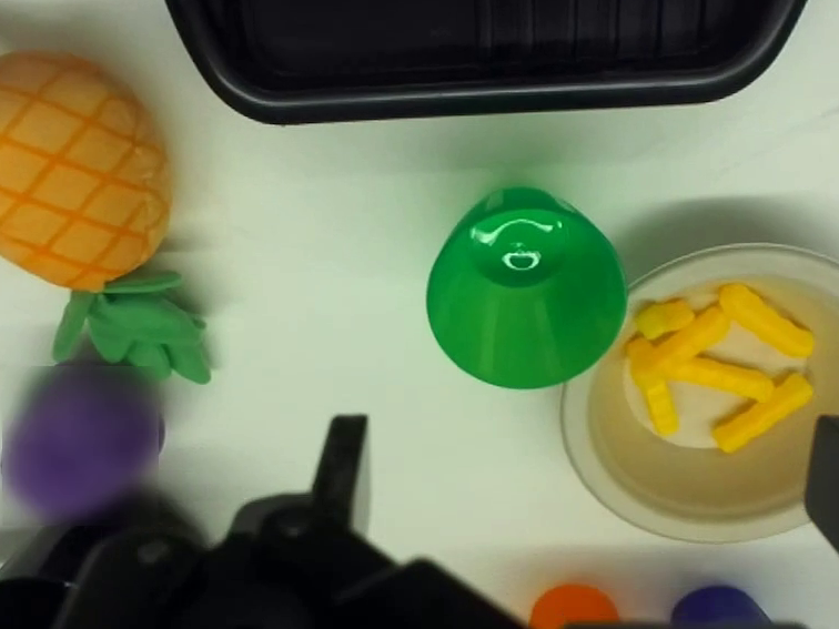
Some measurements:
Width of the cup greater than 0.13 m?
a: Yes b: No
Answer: b: No
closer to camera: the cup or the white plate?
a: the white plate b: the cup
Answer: b: the cup
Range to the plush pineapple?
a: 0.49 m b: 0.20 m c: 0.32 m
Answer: c: 0.32 m
